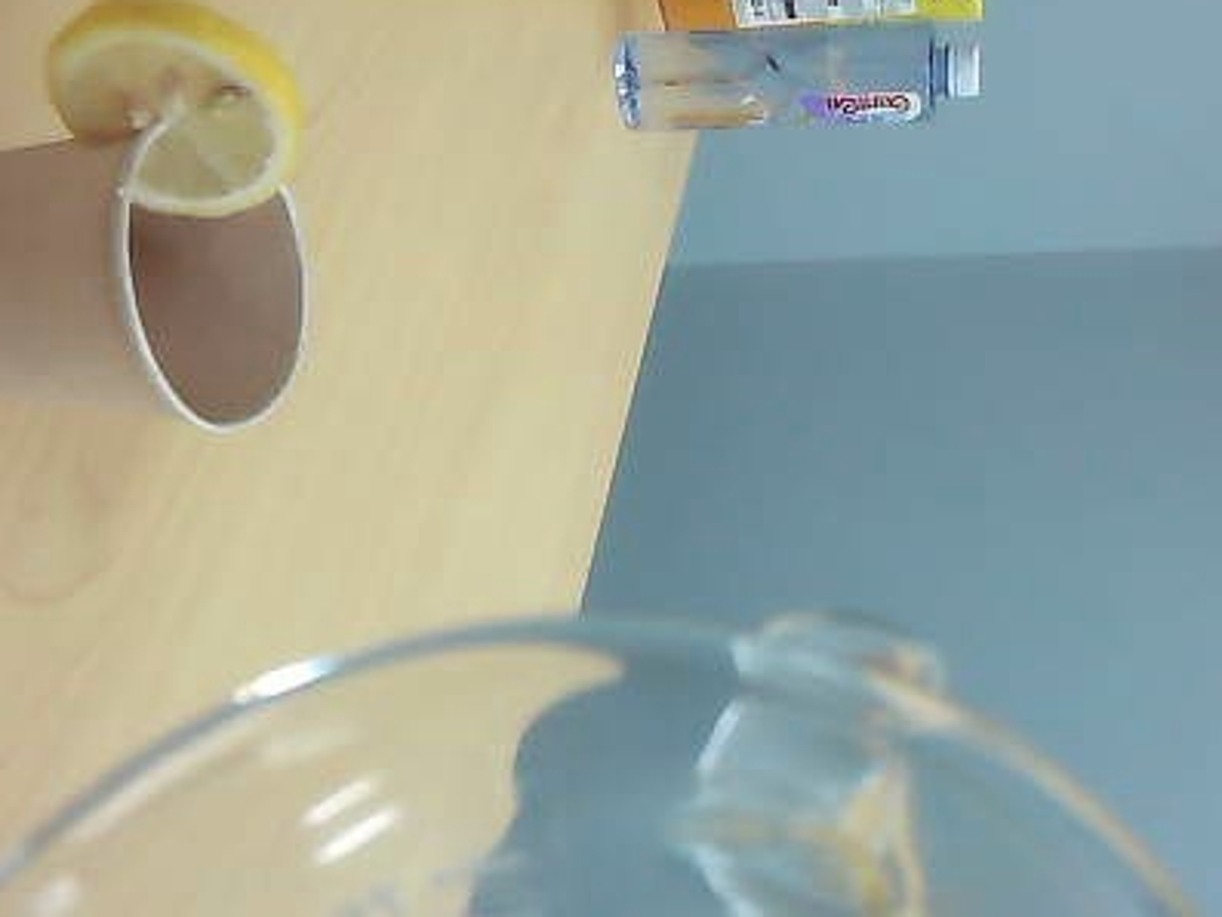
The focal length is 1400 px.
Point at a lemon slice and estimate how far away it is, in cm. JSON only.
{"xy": [143, 60], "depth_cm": 30.4}
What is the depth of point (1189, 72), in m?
2.233
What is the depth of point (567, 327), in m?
0.825
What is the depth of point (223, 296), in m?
0.369
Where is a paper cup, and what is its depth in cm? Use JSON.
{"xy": [10, 272], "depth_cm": 30.9}
